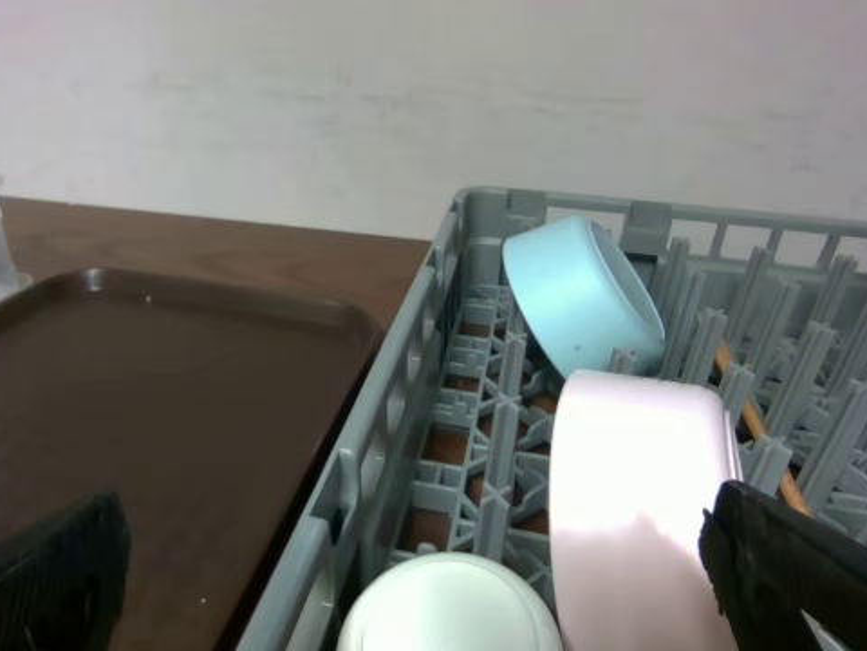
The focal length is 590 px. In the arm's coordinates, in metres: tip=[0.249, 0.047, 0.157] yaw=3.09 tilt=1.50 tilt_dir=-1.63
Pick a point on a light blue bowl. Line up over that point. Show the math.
Light blue bowl: at (578, 288)
Spot straight below the gripper: below the image
Gap right in the image ~ 0.093 m
Gap up in the image ~ 0.220 m
Image right, in the arm's axes = (cos(yaw), sin(yaw)) = (cos(3.09), sin(3.09)) = (-0.999, 0.052)
Image up, in the arm's axes = (-sin(yaw), cos(yaw)) = (-0.052, -0.999)
Move = gap right * image right + gap up * image up = 0.093 * (-0.999, 0.052) + 0.220 * (-0.052, -0.999) = (-0.104, -0.215) m
Goal = tip + move = (0.249, 0.047) + (-0.104, -0.215) = (0.145, -0.168) m
Length of the move = sqrt((-0.104)**2 + (-0.215)**2) = 0.239 m
Lined up already (within 0.02 m)? 0.239 >= 0.02, so no
